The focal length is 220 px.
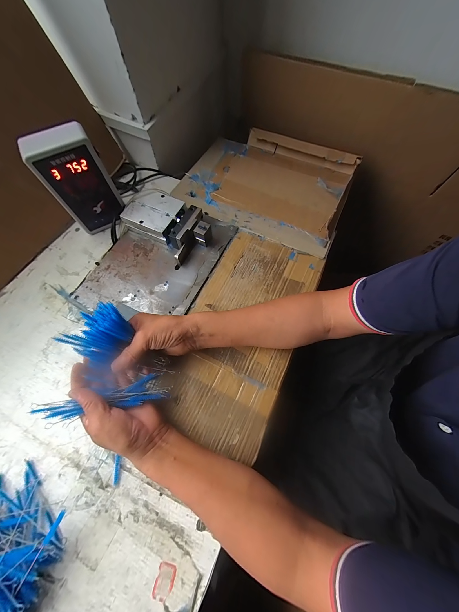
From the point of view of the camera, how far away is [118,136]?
0.56 metres

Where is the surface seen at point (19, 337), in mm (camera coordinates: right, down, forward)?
(-411, 62, 419)

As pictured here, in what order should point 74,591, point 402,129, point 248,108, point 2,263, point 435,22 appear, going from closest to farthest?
1. point 74,591
2. point 435,22
3. point 2,263
4. point 402,129
5. point 248,108

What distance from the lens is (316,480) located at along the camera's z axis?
0.40 metres

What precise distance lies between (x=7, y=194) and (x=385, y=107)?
0.86m

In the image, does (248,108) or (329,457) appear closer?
(329,457)

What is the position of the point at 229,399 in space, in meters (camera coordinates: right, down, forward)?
(0.000, 0.159, 0.364)

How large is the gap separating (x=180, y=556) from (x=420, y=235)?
1.01 m

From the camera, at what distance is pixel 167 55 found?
0.69 meters

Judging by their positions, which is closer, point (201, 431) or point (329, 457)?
point (201, 431)

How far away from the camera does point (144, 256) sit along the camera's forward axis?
1.555 ft

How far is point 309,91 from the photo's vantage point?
1.884ft

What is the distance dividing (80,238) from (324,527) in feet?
2.26

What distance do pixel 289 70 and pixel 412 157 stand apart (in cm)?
40.2

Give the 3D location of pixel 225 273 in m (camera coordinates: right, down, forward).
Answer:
(-0.009, -0.068, 0.461)

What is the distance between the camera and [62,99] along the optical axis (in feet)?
1.57

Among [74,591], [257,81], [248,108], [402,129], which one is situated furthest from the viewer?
[248,108]

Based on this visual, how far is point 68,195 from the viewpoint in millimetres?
426

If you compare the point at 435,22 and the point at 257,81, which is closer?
the point at 435,22

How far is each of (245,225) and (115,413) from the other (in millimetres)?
442

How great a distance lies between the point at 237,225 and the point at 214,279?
154mm

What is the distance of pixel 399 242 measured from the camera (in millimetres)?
767

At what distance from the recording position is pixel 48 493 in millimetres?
316
